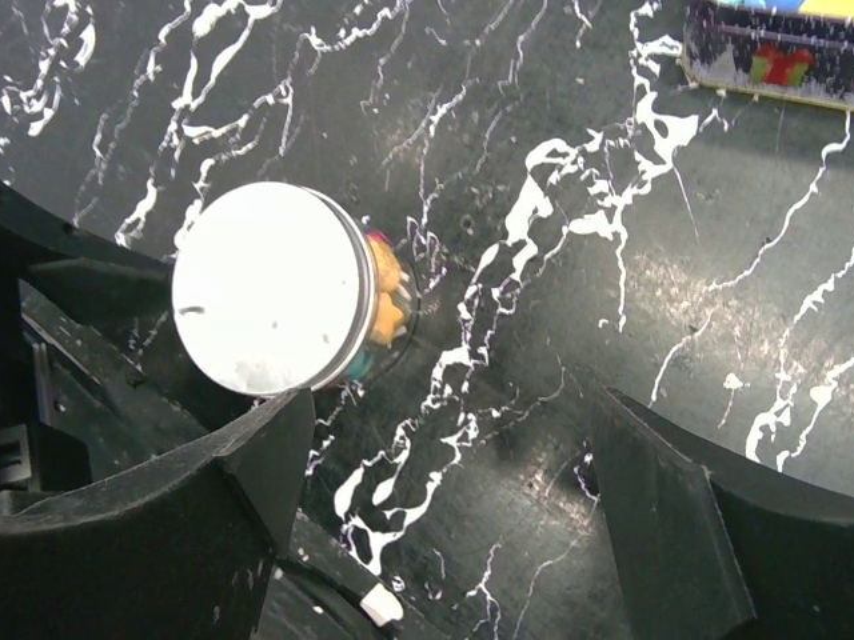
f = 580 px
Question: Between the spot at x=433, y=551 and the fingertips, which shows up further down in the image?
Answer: The spot at x=433, y=551.

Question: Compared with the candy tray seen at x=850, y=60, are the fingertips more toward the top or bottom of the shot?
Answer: Bottom.

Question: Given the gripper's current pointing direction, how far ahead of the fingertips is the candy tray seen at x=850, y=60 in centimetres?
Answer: Roughly 11.4 cm.

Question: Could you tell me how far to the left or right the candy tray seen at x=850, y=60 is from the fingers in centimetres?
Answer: 13.9 cm right.

